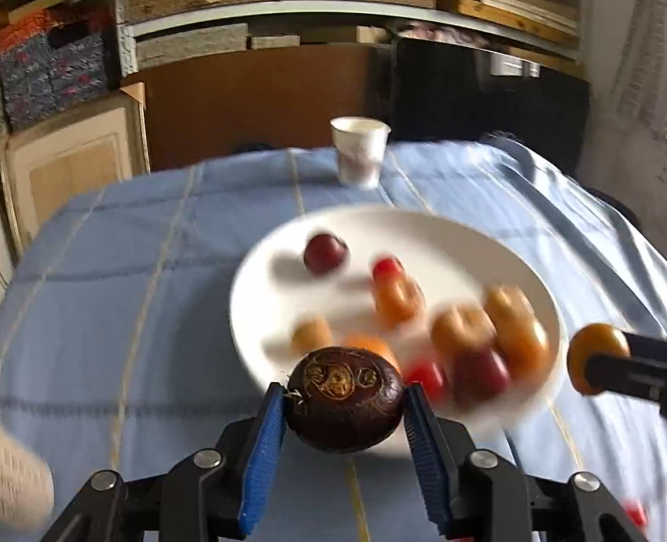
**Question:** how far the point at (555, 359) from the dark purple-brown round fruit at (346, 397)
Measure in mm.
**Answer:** 179

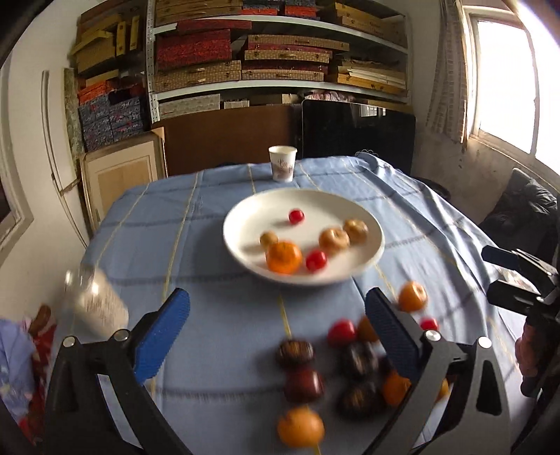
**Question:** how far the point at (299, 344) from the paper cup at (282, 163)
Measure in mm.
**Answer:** 436

